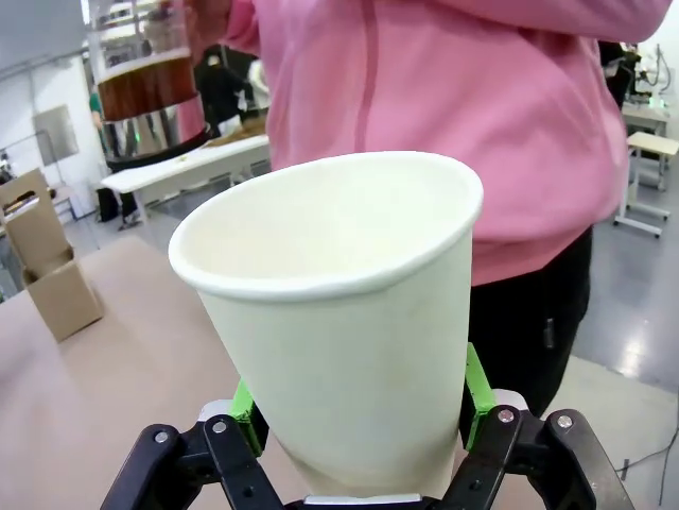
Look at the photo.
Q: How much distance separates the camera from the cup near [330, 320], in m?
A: roughly 0.067 m
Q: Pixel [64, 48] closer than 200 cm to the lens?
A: no
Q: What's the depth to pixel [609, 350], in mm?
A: roughly 1306 mm
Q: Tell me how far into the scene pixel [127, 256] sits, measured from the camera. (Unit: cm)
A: roughly 65.4 cm
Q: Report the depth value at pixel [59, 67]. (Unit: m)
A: roughly 4.101 m
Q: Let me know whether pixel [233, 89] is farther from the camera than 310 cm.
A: yes
